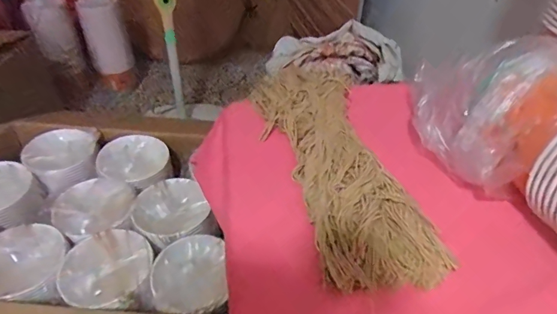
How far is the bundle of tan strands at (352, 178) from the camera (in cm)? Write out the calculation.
Edge pixels: (291, 65), (421, 287)
Real size ≈ 32.3 cm
Size in pixels = √((421 - 291)² + (287 - 65)²) = 257 px
Focal length ≈ 410 px
Distance from the camera = focal length · real size / size in pixels = 410 · 32.3 / 257 = 51.5 cm
